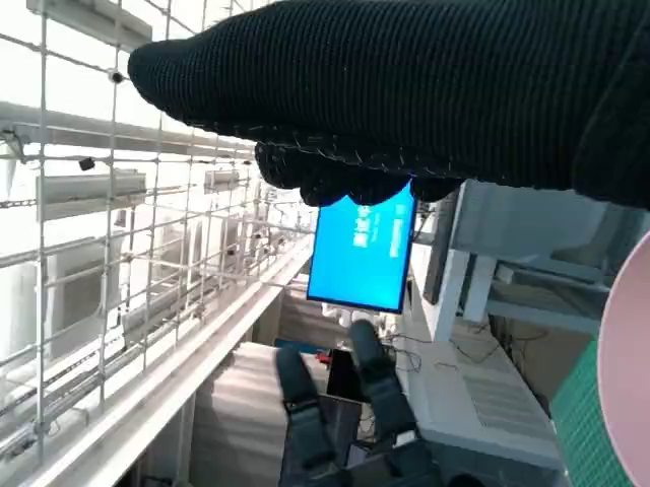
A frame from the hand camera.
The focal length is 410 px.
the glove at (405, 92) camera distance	6 cm
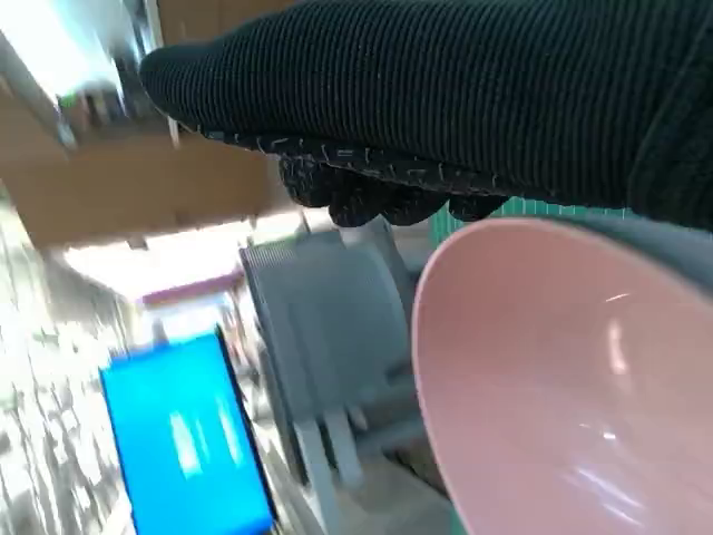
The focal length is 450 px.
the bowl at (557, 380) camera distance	17 cm
